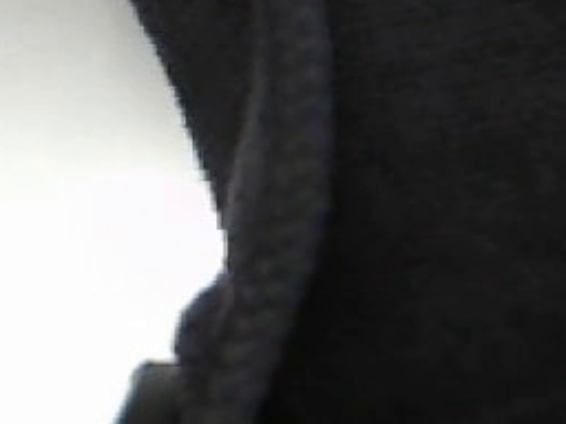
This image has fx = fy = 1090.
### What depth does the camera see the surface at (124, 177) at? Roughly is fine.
I'd estimate 16 centimetres.

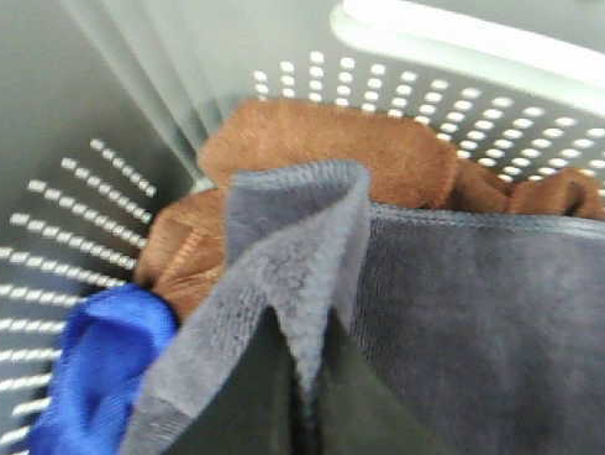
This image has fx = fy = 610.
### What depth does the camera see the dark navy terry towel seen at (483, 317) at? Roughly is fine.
I'd estimate 22 centimetres.

